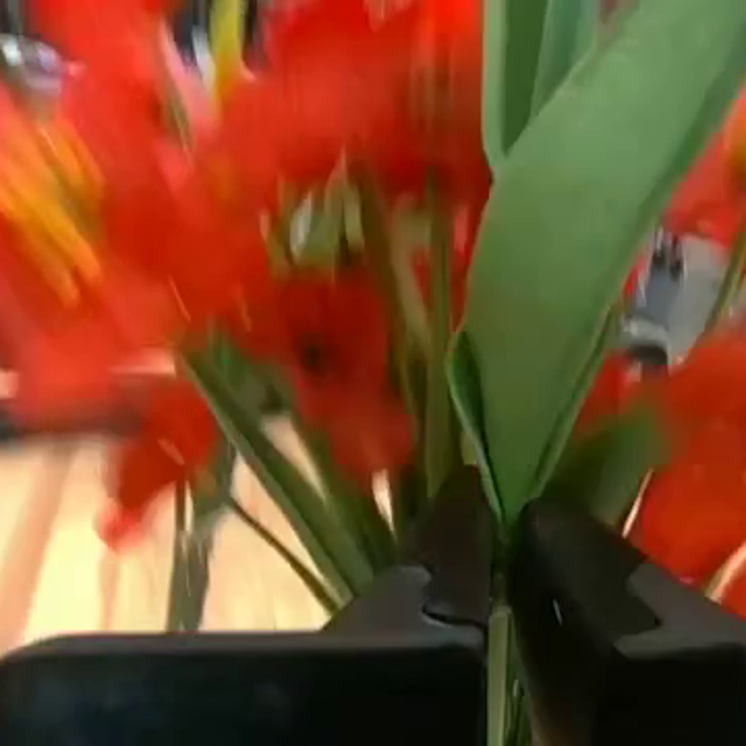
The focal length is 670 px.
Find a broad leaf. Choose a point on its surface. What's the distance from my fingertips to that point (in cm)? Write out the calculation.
Where the fingertips would meet: at (506, 490), depth ≈ 10.9 cm
Broad leaf: at (612, 141), depth ≈ 8.3 cm
Ahead = object depth - fingertip depth = 8.3 - 10.9 = -2.6 cm
Right of the fingertips ≈ 1.1 cm
Down from the fingertips ≈ -4.8 cm
Distance = √(ahead² + right² + down²) = √((-2.6)² + 1.1² + (-4.8)²) = 5.6 cm
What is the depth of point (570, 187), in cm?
8.5
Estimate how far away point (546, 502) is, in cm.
9.0
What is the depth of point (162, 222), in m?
0.117
